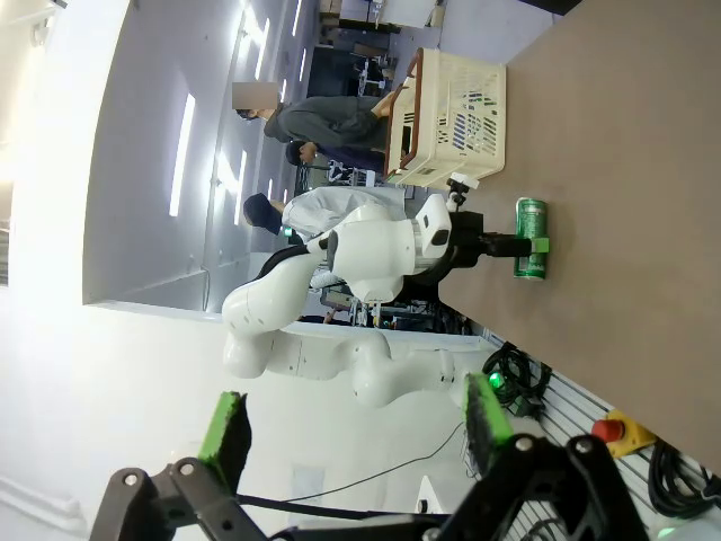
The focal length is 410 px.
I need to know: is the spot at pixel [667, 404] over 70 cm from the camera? no
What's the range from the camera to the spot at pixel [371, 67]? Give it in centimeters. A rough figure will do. 560
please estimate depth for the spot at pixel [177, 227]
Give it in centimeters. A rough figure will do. 301
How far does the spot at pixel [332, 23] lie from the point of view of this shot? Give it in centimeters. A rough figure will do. 551
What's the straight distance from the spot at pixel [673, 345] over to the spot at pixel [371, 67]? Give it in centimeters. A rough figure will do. 620
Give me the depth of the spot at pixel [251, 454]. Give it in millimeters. 1981
